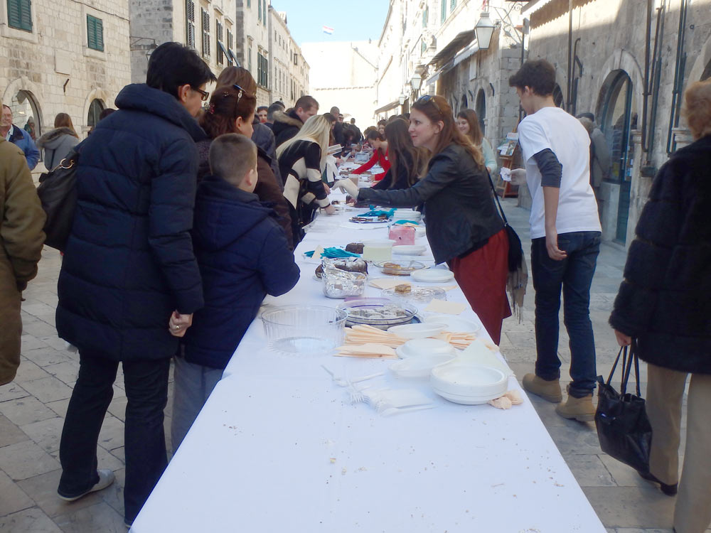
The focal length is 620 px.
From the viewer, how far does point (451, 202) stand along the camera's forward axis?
11.0ft

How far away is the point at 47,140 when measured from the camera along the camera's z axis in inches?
279

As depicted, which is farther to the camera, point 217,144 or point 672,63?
point 672,63

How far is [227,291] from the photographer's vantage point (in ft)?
7.35

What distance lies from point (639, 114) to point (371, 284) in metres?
6.21

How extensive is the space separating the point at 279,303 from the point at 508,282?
1.69 metres

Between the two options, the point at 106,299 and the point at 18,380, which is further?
the point at 18,380

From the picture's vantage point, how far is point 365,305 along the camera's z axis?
233cm

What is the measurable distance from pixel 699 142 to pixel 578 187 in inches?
43.9

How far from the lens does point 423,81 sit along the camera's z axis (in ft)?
89.0

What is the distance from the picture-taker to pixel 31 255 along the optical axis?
2.19m

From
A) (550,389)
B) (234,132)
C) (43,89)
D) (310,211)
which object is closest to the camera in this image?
(234,132)

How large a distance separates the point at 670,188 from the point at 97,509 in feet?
8.31

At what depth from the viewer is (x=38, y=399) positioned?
3.57 meters

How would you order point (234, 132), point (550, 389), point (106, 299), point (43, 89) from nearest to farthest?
point (106, 299)
point (234, 132)
point (550, 389)
point (43, 89)

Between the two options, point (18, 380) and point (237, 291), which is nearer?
point (237, 291)

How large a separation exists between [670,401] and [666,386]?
0.20ft

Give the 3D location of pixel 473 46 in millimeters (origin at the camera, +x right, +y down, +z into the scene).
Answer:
(2739, -5091, 14305)

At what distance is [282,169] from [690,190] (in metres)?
3.00

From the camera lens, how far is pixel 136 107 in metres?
2.12

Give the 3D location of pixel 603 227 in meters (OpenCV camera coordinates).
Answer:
(3.58, -0.57, 8.92)

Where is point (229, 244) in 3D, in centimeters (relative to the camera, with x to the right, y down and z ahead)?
(-45, -8, 221)

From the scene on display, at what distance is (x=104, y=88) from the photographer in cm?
1537
